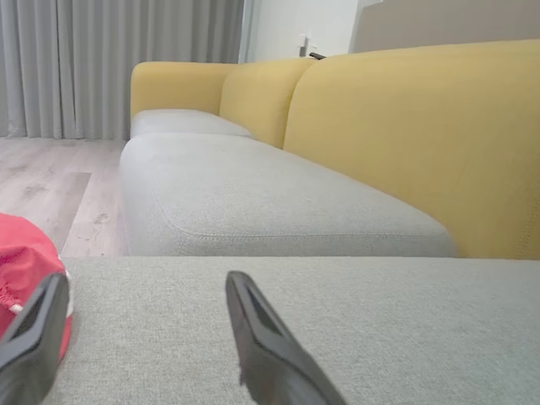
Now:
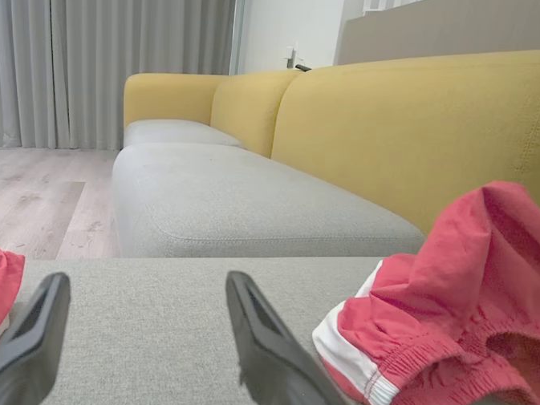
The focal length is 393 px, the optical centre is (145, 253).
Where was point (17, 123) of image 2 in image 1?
[22, 113]
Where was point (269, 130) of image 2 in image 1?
[281, 120]
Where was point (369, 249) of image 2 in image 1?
[393, 247]
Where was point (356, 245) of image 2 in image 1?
[378, 243]
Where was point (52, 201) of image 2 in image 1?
[58, 192]
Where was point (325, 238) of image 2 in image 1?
[346, 235]
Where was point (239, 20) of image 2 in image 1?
[249, 7]
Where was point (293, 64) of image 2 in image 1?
[306, 52]
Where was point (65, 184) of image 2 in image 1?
[71, 174]
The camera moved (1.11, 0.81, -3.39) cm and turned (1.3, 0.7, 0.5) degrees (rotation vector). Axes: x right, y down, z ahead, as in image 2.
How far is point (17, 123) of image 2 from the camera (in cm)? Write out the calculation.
Match in image 1: (22, 113)
Lens distortion: small
Corrected for the turn = (22, 113) rotated by (-1.3, -0.7, -0.5) degrees = (17, 124)
Disparity in y = 124 - 123 = 1 px, too small to triangulate
Estimated depth ~ 360.4 cm
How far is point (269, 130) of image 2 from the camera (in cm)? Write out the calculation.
Match in image 1: (281, 120)
Lens distortion: small
Corrected for the turn = (281, 120) rotated by (-1.3, -0.7, -0.5) degrees = (274, 129)
Disparity in x = 274 - 269 = 5 px, too small to triangulate
Estimated depth ~ 173.2 cm
